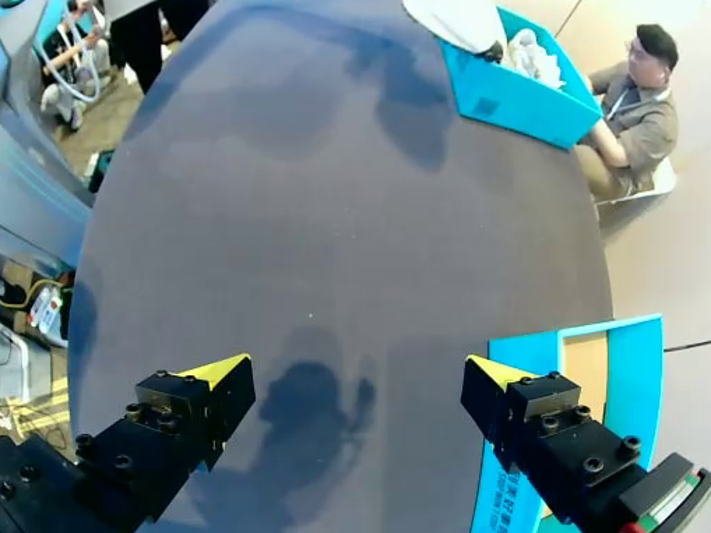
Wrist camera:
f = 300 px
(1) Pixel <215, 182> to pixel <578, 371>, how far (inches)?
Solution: Roughly 26.2 in.
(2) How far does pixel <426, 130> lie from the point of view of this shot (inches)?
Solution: Depth: 18.1 in.
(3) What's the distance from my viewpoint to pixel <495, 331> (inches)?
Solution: It's roughly 15.0 in from the lens.
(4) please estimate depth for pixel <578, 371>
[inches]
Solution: It's about 14.7 in away.
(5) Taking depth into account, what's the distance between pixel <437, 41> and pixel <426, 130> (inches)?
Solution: Estimated: 14.0 in.
